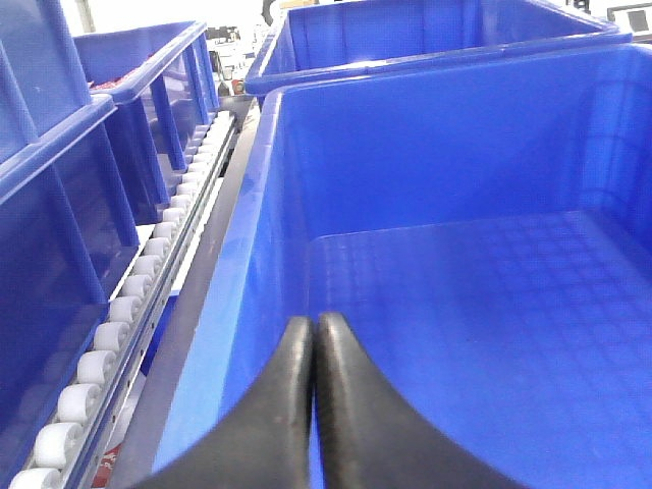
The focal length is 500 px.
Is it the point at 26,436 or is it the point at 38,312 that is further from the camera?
the point at 38,312

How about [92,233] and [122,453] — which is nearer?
[122,453]

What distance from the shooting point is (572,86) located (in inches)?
17.32

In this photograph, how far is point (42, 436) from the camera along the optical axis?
0.342m

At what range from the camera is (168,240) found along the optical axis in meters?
0.579

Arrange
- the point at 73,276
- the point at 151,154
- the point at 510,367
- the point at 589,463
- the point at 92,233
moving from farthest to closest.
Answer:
the point at 151,154
the point at 92,233
the point at 73,276
the point at 510,367
the point at 589,463

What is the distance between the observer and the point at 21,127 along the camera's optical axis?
37.0 cm

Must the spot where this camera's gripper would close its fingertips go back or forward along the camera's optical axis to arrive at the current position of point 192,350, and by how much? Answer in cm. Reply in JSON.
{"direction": "forward", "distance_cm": 6.6}

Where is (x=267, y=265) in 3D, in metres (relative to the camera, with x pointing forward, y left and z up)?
(0.271, 0.027, -0.023)

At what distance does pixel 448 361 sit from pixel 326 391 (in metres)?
0.292

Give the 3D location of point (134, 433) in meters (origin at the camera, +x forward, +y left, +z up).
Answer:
(0.332, 0.119, -0.138)

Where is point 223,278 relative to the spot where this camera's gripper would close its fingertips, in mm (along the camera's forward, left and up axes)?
(103, 42, 6)

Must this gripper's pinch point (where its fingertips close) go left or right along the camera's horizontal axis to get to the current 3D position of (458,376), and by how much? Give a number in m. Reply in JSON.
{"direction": "right", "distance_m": 0.098}

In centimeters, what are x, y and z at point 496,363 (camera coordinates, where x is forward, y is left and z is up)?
(35.7, -12.6, -9.8)

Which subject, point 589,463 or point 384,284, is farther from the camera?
point 384,284

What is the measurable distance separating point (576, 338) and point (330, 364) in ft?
1.104

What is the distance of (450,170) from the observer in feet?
1.587

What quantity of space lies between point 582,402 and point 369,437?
30.9 cm

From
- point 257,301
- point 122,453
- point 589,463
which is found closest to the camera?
point 257,301

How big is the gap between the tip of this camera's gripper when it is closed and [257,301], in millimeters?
118

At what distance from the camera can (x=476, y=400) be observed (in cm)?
33.0

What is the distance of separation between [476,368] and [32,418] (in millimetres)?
313

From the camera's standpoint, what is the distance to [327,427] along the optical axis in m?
0.083

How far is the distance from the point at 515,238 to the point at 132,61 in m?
0.760

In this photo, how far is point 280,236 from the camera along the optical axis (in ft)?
1.077

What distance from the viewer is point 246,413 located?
0.077 meters

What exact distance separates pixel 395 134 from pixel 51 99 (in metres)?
0.296
